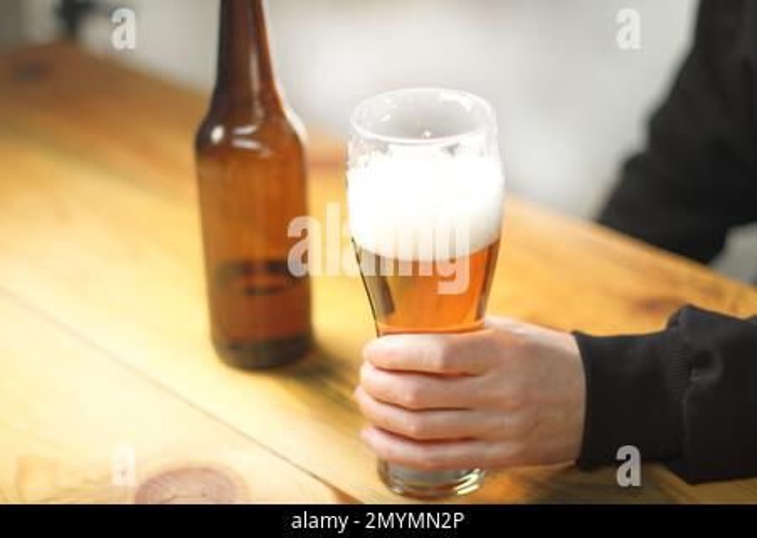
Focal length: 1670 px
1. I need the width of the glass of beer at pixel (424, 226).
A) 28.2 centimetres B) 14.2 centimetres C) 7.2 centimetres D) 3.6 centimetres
C)
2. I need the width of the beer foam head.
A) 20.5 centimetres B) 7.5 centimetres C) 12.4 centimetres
B)
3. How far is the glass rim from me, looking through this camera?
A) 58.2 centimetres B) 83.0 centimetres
B)
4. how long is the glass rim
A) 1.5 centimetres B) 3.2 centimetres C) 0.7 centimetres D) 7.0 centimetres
D)
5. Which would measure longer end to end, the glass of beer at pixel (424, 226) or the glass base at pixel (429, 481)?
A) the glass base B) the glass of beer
B)
